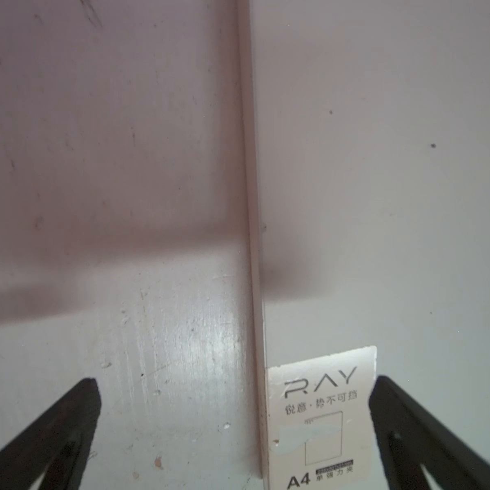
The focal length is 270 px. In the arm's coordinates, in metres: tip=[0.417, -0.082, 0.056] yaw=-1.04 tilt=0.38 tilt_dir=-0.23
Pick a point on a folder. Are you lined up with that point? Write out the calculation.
Folder: at (430, 212)
Going straight down, the gripper lands at: (202, 334)
Offset right in the picture ≈ 0.114 m
Offset up in the picture ≈ 0.054 m
Picture right, in the arm's axes = (cos(yaw), sin(yaw)) = (cos(-1.04), sin(-1.04)) = (0.506, -0.862)
Picture up, in the arm's axes = (-sin(yaw), cos(yaw)) = (0.862, 0.506)
Move = offset right · picture right + offset up · picture up = 0.114 · (0.506, -0.862) + 0.054 · (0.862, 0.506) = (0.104, -0.071) m
Target = tip + move = (0.417, -0.082) + (0.104, -0.071) = (0.521, -0.153) m
Distance to move = √(0.104² + (-0.071)²) = 0.126 m
Lined up (within 0.02 m)? 0.126 ≥ 0.02, so no
